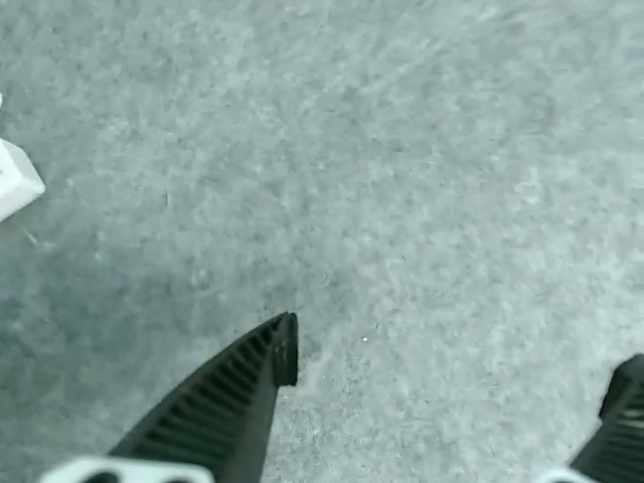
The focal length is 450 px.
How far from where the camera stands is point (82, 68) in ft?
0.749

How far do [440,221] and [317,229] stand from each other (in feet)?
0.198

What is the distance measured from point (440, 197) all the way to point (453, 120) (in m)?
0.038

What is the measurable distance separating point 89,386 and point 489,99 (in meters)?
0.242

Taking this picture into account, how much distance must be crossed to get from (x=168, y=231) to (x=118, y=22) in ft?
0.358

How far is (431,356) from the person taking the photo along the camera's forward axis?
222 mm

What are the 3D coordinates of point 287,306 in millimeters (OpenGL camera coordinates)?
(-23, -32, -223)

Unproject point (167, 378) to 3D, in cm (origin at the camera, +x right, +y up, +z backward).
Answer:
(-8.2, -6.7, -22.4)

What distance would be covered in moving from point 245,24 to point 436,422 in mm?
217

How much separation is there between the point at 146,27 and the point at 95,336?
0.511 feet

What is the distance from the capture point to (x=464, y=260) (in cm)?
22.2

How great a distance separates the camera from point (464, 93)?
0.732 feet

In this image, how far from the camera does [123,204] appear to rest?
0.225m

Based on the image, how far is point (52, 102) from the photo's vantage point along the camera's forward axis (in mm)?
228

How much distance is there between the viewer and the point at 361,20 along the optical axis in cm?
22.5

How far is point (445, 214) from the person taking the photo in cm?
22.2

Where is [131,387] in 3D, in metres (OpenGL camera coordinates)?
(-0.099, -0.072, -0.224)

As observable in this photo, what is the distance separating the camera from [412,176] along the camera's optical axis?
0.729 ft
